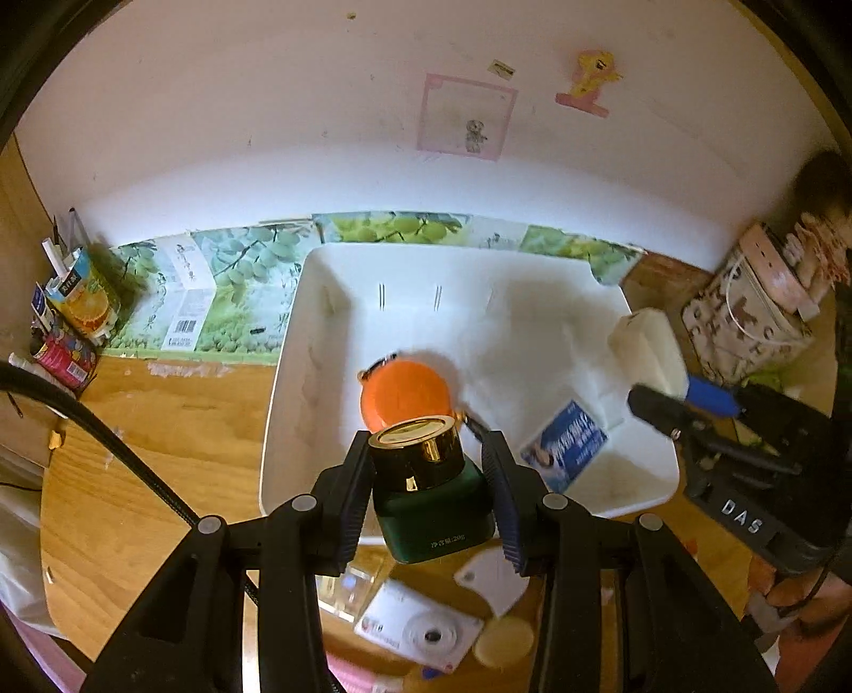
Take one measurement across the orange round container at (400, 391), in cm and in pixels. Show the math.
True span ≈ 7.2 cm
Opposite edges: (359, 401), (445, 382)
Span in the image = √((445 − 359)² + (401 − 382)²) = 88 px
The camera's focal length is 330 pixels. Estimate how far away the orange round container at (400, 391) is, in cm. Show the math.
Depth = focal length × true span / span in the image = 330 × 7.2 / 88 = 27.0 cm
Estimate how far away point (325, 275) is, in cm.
30.5
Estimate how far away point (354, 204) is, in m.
0.280
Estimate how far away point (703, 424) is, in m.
0.109
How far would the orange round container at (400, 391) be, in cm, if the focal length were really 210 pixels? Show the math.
Depth = focal length × true span / span in the image = 210 × 7.2 / 88 = 17.2 cm
